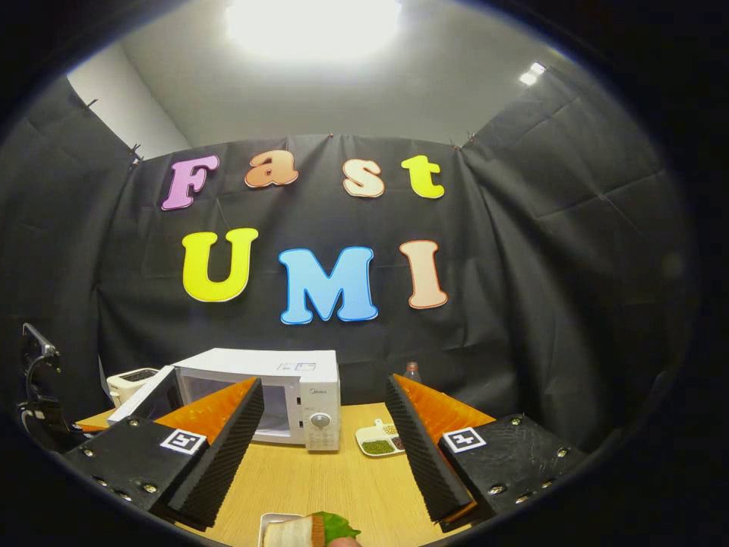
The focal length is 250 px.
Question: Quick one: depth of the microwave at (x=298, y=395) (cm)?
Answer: Maybe 45 centimetres.

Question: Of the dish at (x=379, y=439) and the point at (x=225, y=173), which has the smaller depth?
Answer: I'd say the dish at (x=379, y=439).

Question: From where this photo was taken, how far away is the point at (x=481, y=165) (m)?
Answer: Roughly 0.99 metres.

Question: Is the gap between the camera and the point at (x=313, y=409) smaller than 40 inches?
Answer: Yes

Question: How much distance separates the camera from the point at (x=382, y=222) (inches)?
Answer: Somewhere near 37 inches.

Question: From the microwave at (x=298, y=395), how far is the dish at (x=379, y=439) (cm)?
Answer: 26 centimetres or so.

